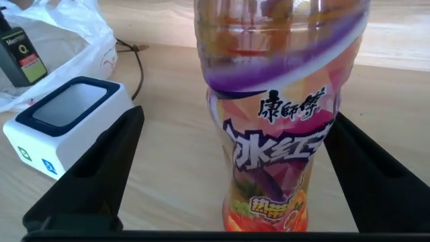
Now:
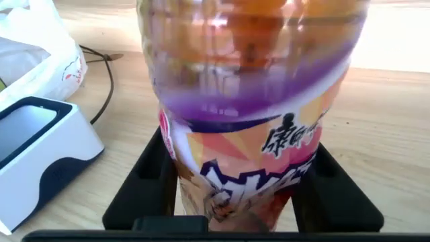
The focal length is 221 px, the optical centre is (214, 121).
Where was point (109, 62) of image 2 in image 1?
[138, 52]
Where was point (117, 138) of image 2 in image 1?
[151, 117]
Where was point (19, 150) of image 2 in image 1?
[80, 118]
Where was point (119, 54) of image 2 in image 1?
[145, 45]
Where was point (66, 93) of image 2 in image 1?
[102, 77]
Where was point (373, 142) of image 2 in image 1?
[382, 128]
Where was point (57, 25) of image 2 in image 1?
[99, 16]
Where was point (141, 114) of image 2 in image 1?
[171, 98]
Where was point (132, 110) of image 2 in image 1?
[162, 95]
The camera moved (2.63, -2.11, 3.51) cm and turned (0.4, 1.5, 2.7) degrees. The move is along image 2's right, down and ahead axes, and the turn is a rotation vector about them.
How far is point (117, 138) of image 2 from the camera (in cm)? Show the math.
In image 1: (151, 117)
Lens distortion: small
With the camera's turn undone = (151, 117) rotated by (-0.4, -1.5, -2.7) degrees = (145, 122)
Parallax in x = 145 - 117 = 28 px
Pixels from centre = 145 - 214 = -69 px
Depth = (focal length × move right - pixels from centre × move ahead) / parallax = (221 × 2.63 - (-69) × 3.51) / 28 = (581.23 - (-242.19)) / 28 = 823.42 / 28 = 29.4 cm
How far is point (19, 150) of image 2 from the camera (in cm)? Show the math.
In image 1: (80, 118)
Lens distortion: small
With the camera's turn undone = (80, 118) rotated by (-0.4, -1.5, -2.7) degrees = (72, 126)
Parallax in x = 72 - 19 = 53 px
Pixels from centre = 72 - 214 = -142 px
Depth = (focal length × move right - pixels from centre × move ahead) / parallax = (221 × 2.63 - (-142) × 3.51) / 53 = (581.23 - (-498.42)) / 53 = 1079.65 / 53 = 20.4 cm
